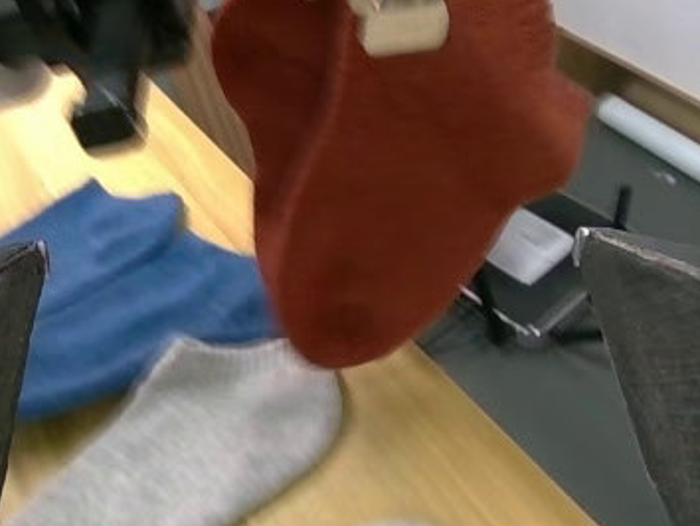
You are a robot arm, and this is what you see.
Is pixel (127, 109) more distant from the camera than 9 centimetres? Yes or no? Yes
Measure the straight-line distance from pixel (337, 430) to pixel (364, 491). 2.7 centimetres
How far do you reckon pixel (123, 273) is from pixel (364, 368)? 15.1 centimetres
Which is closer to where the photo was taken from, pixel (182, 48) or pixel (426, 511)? Pixel (182, 48)
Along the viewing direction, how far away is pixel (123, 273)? 42.2 centimetres
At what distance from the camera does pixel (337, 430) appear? 33.7 centimetres
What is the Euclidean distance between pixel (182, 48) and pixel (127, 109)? 4.8 centimetres
